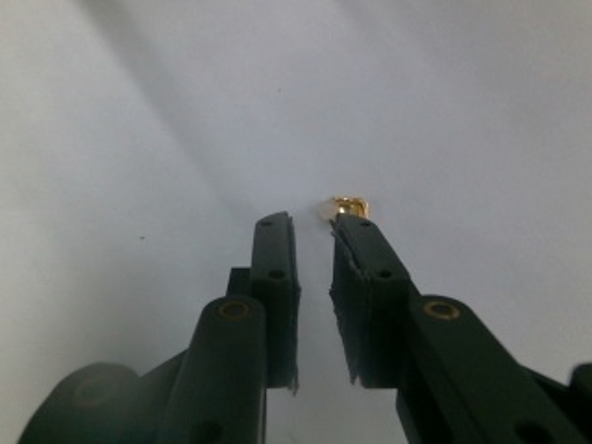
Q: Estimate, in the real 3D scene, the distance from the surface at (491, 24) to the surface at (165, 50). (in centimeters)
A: 10.5 cm
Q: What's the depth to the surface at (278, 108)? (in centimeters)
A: 13.2 cm
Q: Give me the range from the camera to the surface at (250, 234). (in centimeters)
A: 13.5 cm
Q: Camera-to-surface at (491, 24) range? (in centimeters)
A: 13.0 cm
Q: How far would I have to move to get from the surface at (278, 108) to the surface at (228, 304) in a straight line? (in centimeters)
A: 8.0 cm
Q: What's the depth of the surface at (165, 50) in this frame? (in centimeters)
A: 13.1 cm
